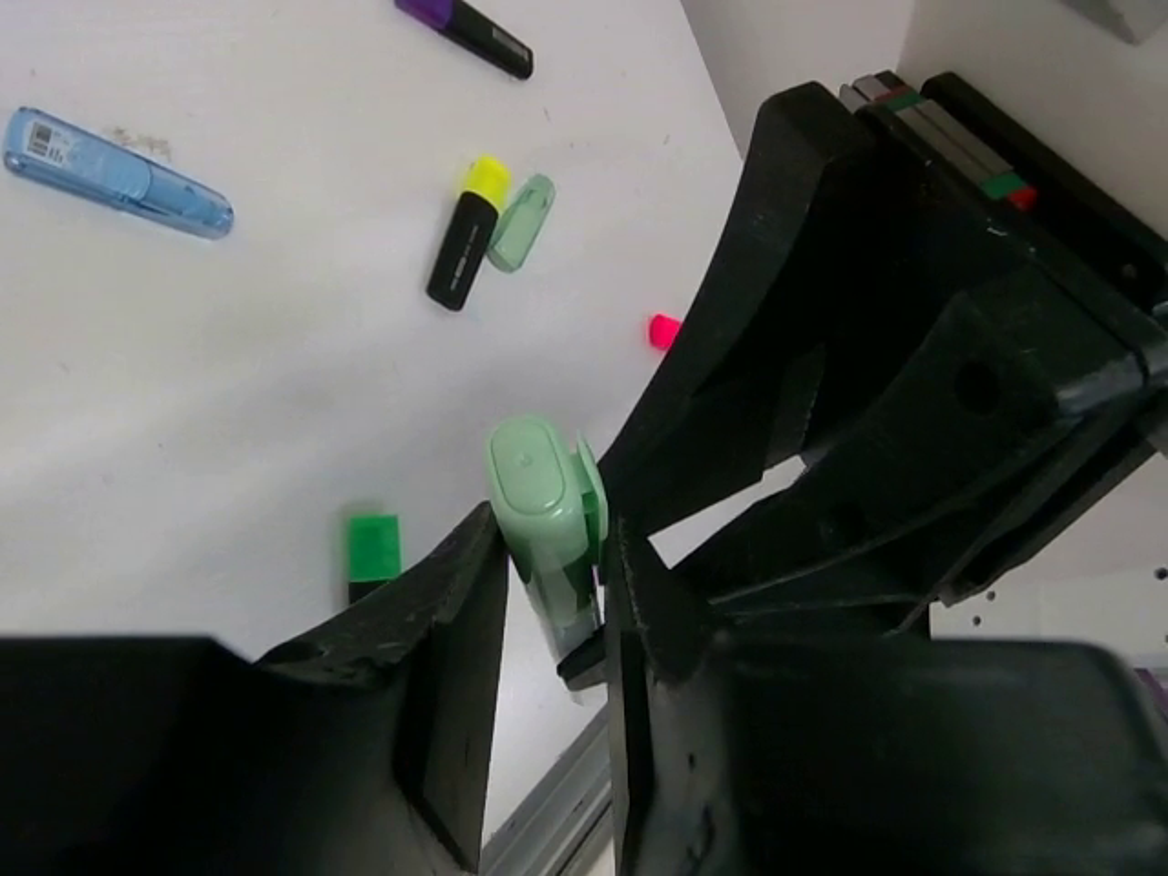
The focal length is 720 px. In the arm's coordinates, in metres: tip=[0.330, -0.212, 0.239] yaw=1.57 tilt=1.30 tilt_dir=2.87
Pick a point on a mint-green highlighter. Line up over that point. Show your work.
Mint-green highlighter: pixel (550, 502)
Going straight down, the gripper lands at: (554, 524)
Gap right in the picture ≈ -0.021 m
Gap up in the picture ≈ -0.002 m
Picture right, in the arm's axes = (cos(yaw), sin(yaw)) = (cos(1.57), sin(1.57)) = (0.001, 1.000)
Picture up, in the arm's axes = (-sin(yaw), cos(yaw)) = (-1.000, 0.001)
Move = gap right × picture right + gap up × picture up = -0.021 × (0.001, 1.000) + (-0.002) × (-1.000, 0.001) = (0.002, -0.021) m
Goal = tip + move = (0.330, -0.212) + (0.002, -0.021) = (0.332, -0.233) m
Length of the move = √(0.002² + (-0.021)²) = 0.021 m
Already lined up (within 0.02 m)? 0.021 ≥ 0.02, so no
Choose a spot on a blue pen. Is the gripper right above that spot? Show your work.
Blue pen: pixel (50, 150)
Going straight down, the gripper lands at: (554, 524)
Gap right in the picture ≈ -0.088 m
Gap up in the picture ≈ 0.166 m
Picture right, in the arm's axes = (cos(yaw), sin(yaw)) = (cos(1.57), sin(1.57)) = (0.001, 1.000)
Picture up, in the arm's axes = (-sin(yaw), cos(yaw)) = (-1.000, 0.001)
Move = gap right × picture right + gap up × picture up = -0.088 × (0.001, 1.000) + 0.166 × (-1.000, 0.001) = (-0.166, -0.088) m
Goal = tip + move = (0.330, -0.212) + (-0.166, -0.088) = (0.164, -0.300) m
Length of the move = √((-0.166)² + (-0.088)²) = 0.188 m
Lined up (within 0.02 m)? 0.188 ≥ 0.02, so no
